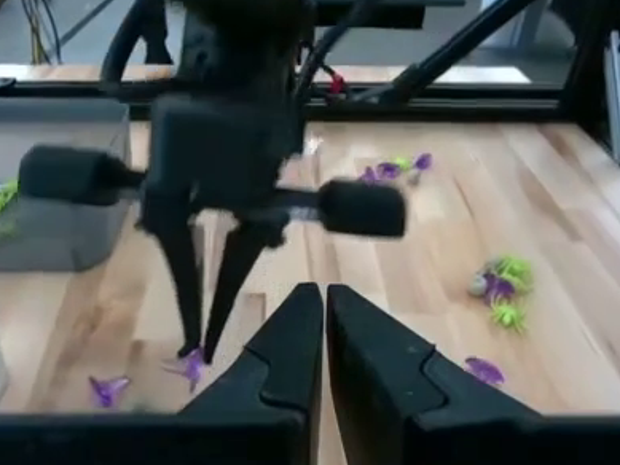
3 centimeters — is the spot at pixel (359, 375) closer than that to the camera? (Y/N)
N
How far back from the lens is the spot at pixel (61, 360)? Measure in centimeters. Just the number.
31.8
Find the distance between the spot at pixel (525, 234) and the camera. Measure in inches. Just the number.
17.6
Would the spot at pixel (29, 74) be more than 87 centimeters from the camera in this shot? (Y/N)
N
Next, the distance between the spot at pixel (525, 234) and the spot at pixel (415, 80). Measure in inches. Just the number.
8.9
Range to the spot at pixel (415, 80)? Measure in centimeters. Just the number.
57.8
